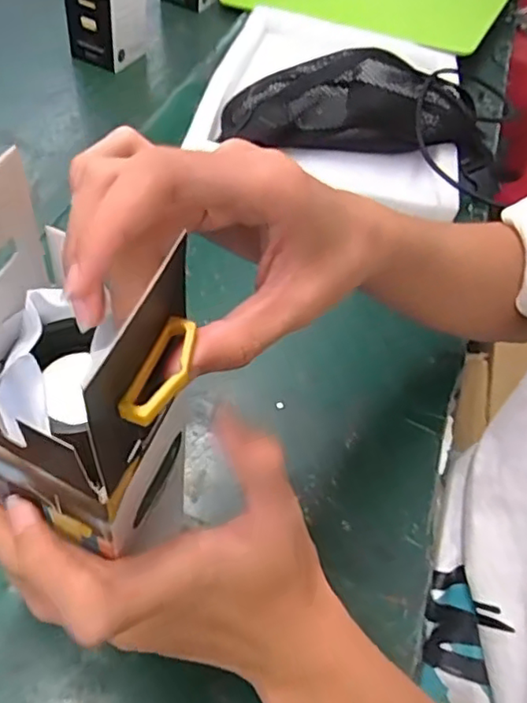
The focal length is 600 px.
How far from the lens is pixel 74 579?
208 millimetres

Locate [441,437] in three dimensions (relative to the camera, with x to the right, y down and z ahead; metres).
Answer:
(0.140, 0.067, 0.484)

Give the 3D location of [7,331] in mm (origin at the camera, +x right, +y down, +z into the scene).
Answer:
(-106, -9, 243)

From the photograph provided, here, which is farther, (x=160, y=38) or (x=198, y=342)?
(x=160, y=38)

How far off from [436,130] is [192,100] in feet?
0.94

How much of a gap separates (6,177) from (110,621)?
0.16 meters

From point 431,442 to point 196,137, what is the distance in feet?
1.25

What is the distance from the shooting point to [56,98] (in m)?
0.71

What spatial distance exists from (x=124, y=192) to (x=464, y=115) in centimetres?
57.0

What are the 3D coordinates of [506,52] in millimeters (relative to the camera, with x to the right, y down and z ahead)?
(389, -482, 943)

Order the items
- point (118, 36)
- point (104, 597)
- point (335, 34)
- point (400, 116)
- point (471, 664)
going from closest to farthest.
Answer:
point (104, 597) < point (471, 664) < point (400, 116) < point (118, 36) < point (335, 34)

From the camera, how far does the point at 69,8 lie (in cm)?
71.0

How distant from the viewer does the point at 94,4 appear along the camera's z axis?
2.275 feet

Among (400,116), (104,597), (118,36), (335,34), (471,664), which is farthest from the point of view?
(335,34)

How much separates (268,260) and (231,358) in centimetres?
4.4

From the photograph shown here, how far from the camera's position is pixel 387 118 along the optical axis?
0.64 meters

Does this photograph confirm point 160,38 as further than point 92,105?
Yes

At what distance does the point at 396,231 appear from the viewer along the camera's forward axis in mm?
296

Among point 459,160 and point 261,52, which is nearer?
point 459,160

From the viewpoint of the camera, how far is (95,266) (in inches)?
7.46

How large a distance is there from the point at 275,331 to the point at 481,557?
0.937ft

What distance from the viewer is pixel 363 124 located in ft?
2.13

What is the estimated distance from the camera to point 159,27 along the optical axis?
0.86 metres
